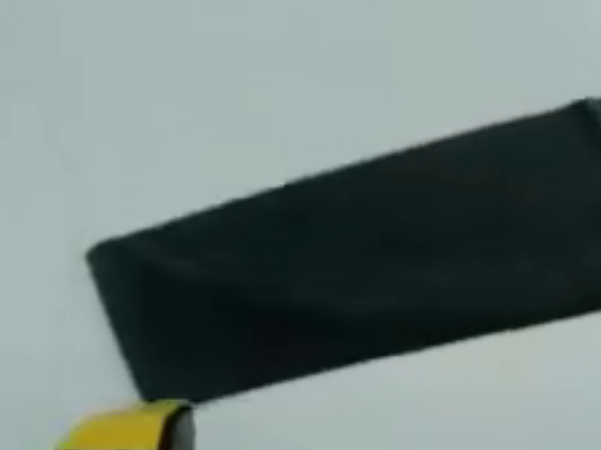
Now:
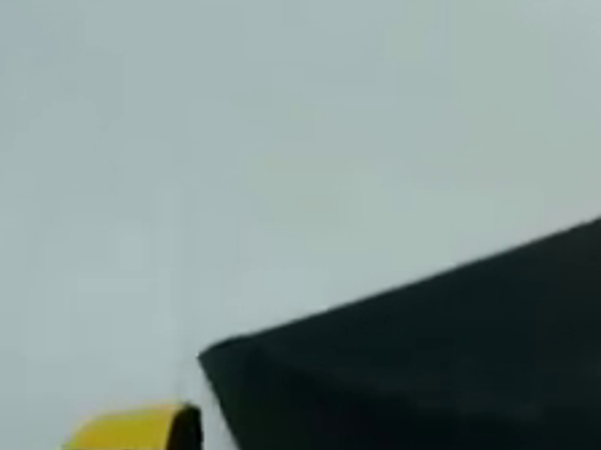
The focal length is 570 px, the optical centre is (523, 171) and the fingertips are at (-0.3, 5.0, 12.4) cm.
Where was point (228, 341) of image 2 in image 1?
[109, 241]
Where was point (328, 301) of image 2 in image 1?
[193, 206]
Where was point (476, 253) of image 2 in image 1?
[323, 166]
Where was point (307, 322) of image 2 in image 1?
[173, 226]
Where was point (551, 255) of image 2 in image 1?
[390, 171]
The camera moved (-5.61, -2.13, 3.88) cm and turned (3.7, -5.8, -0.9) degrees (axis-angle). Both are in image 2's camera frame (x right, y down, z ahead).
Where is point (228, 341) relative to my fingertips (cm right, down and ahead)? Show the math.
In image 1: (109, 241)
Lens distortion: too large to triangulate
Depth ≈ 19.5 cm
Right of the camera ≈ -11.6 cm
Down from the camera ≈ 6.7 cm
Offset = (right, down, depth) - fingertips = (-11.6, 6.7, 19.5) - (-0.3, 5.0, 12.4) = (-11.3, 1.7, 7.1) cm
Between the fingers? no
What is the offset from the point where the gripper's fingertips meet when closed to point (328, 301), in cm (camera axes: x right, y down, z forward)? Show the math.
In image 1: (193, 206)
Lens distortion: too large to triangulate
Depth ≈ 22.2 cm
Right of the camera ≈ -8.1 cm
Down from the camera ≈ 5.4 cm
Offset = (right, down, depth) - fingertips = (-8.1, 5.4, 22.2) - (-0.3, 5.0, 12.4) = (-7.8, 0.4, 9.8) cm
Between the fingers? no
